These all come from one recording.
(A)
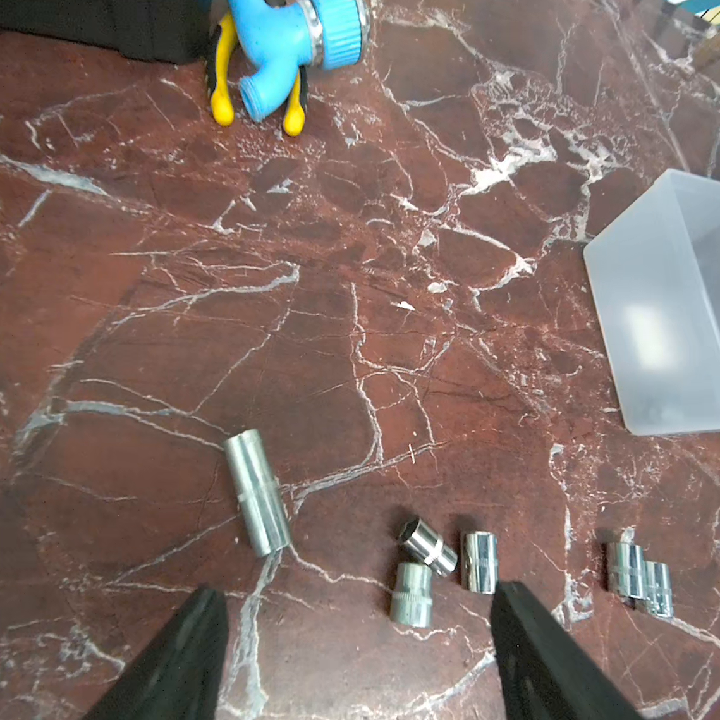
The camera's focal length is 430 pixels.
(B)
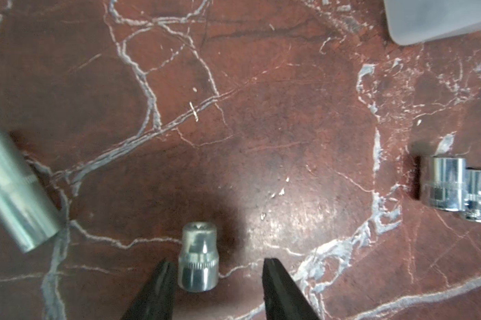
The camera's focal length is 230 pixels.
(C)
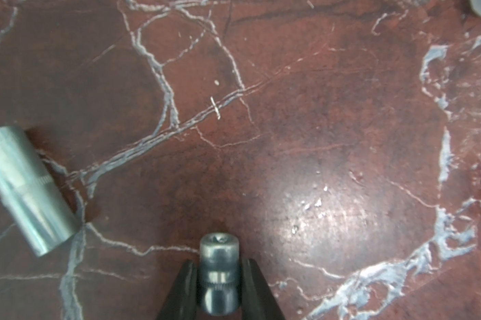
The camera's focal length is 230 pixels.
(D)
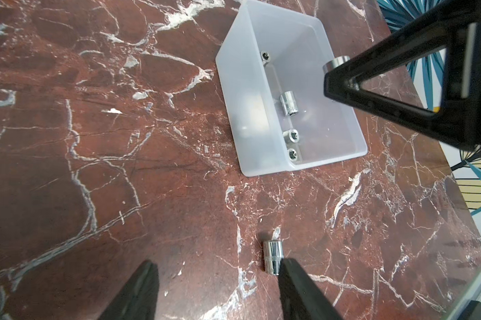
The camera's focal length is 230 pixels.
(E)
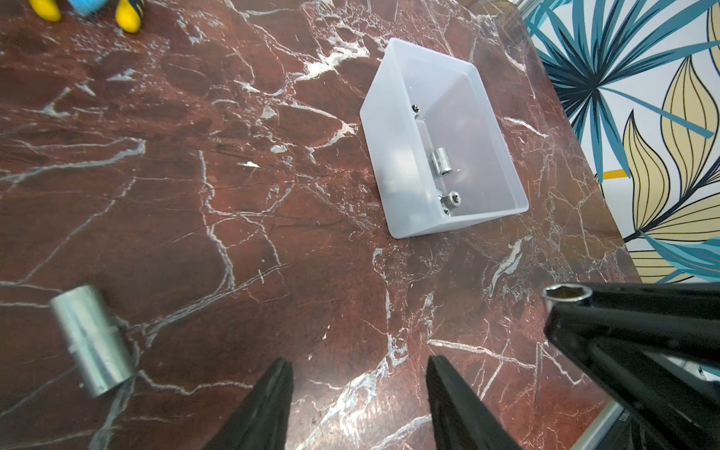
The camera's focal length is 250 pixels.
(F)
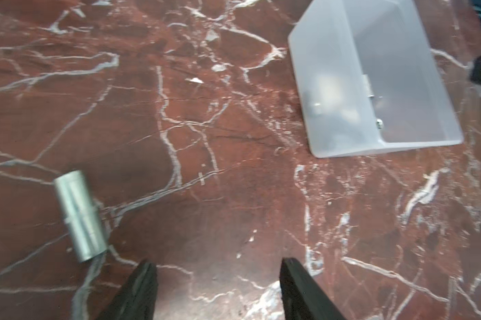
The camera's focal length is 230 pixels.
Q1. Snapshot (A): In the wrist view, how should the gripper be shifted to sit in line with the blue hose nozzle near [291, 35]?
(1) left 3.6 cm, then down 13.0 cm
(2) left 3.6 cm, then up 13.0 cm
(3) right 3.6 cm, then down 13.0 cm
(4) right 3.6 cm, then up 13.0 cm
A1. (2)

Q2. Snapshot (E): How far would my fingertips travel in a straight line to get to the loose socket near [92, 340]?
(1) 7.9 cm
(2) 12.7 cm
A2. (2)

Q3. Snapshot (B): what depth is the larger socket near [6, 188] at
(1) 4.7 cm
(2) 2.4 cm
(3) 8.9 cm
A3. (3)

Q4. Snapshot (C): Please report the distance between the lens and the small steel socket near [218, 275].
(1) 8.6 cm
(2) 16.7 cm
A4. (1)

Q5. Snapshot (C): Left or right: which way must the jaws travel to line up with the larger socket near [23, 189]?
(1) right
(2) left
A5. (2)

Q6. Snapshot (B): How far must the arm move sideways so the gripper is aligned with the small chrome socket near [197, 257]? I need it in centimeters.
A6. Left 0.9 cm.

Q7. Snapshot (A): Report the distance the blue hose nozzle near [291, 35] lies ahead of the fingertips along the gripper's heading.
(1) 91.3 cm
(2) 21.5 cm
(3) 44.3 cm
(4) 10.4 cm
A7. (2)

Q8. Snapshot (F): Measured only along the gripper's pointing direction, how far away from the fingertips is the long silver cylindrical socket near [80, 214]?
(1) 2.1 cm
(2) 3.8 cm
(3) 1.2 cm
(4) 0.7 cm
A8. (2)

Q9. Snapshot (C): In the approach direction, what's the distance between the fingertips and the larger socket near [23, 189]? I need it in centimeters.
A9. 0.7 cm.

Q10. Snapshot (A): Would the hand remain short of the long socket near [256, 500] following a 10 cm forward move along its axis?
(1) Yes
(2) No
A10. (2)

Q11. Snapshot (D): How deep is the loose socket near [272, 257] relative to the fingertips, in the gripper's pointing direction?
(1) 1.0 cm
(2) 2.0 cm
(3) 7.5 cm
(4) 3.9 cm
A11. (3)

